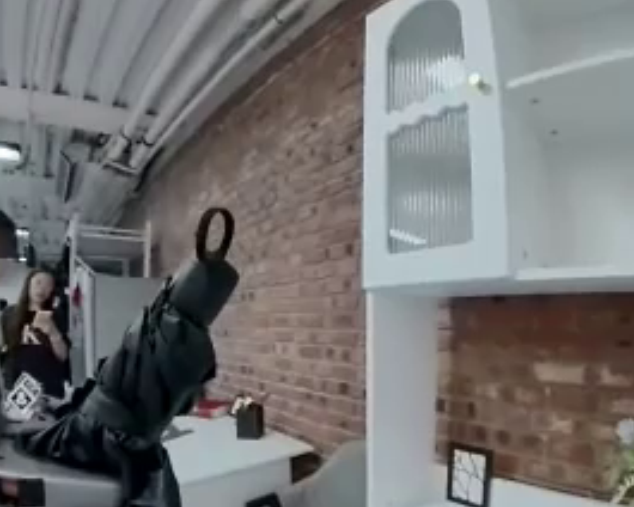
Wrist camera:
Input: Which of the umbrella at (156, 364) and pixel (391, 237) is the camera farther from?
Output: Pixel (391, 237).
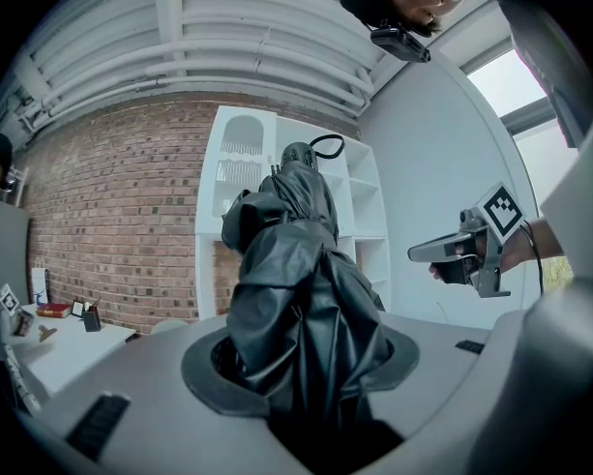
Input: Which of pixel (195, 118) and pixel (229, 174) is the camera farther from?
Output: Pixel (195, 118).
